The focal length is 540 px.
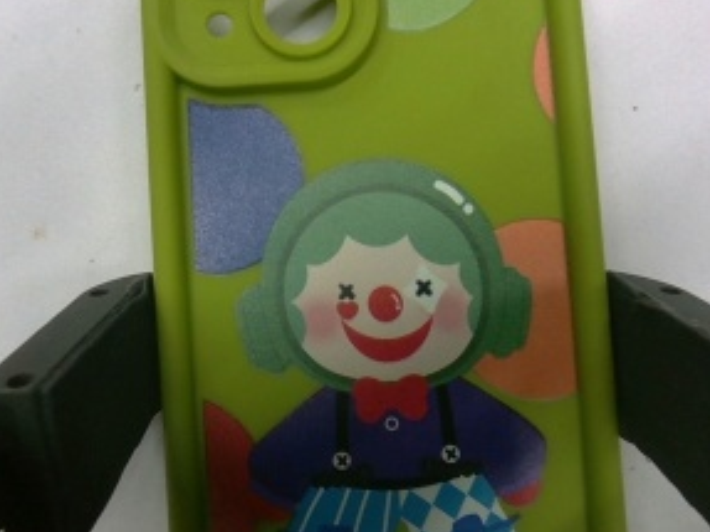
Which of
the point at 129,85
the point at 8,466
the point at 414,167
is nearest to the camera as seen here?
the point at 8,466

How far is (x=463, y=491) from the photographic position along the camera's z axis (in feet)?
0.269

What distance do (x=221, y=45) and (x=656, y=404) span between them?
0.082 meters

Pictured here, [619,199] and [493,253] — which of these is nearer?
[493,253]

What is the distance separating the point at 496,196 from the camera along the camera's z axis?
3.22 inches

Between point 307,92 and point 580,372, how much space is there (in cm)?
5.9

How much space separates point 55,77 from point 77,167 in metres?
0.019

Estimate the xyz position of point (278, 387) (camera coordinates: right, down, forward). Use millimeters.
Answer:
(-12, 19, 82)

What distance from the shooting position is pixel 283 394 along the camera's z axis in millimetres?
82

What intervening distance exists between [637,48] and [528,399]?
74 millimetres

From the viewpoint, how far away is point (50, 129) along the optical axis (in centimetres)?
10.2

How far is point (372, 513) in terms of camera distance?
0.081 metres

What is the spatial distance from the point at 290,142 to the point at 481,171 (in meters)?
0.029

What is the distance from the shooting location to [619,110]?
0.349 ft

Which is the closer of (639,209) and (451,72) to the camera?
(451,72)

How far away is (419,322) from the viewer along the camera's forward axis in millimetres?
82

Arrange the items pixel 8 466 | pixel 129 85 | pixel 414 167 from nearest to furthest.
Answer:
1. pixel 8 466
2. pixel 414 167
3. pixel 129 85

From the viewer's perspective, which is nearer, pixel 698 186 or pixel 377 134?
pixel 377 134

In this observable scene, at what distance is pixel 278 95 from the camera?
82 millimetres

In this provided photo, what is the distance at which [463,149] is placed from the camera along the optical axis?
3.21 inches

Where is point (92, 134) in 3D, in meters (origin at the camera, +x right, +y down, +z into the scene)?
(-0.051, -0.026, 0.102)

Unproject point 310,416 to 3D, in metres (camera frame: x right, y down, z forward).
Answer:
(-0.007, 0.023, 0.082)

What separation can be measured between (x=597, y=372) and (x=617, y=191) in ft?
0.135
